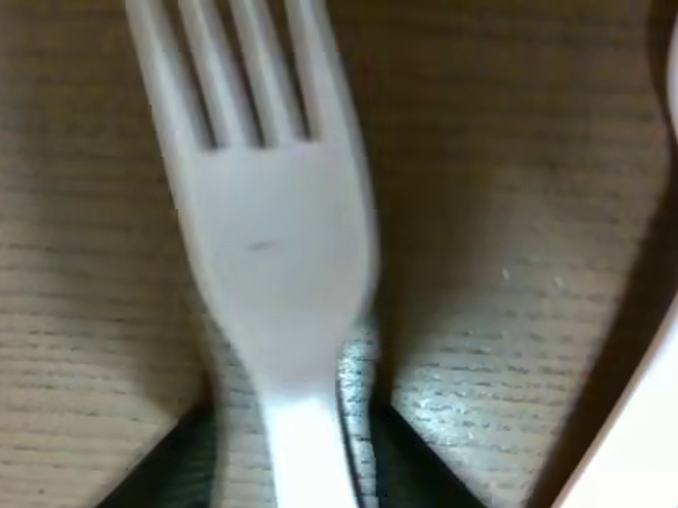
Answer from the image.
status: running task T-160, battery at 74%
1. How far away does the white fork near (268, 242) sit from the point where this was shot? Answer in a sentence.
The camera sees the white fork near (268, 242) at a depth of 2.9 inches.
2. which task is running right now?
T-160
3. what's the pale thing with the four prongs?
a fork
4. Quick one: depth of the surface at (391, 106)? Answer in a sentence.
The surface at (391, 106) has a depth from the camera of 2.7 inches.
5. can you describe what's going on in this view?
a whitish fork is lying on a brown wood-grain surface, with its prongs pointing toward the top of the view. two blurry dark gripper tips show at the bottom, on either side of the handle. part of something white is visible along the right edge.
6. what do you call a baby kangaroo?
a joey
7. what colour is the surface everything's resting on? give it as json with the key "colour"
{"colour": "brown"}
8. In three-dimensional space, how far apart are the white fork near (268, 242) and the surface at (394, 330)? Answer in a sentence.
Taking depth into account, the white fork near (268, 242) and the surface at (394, 330) are 1.0 inches apart.
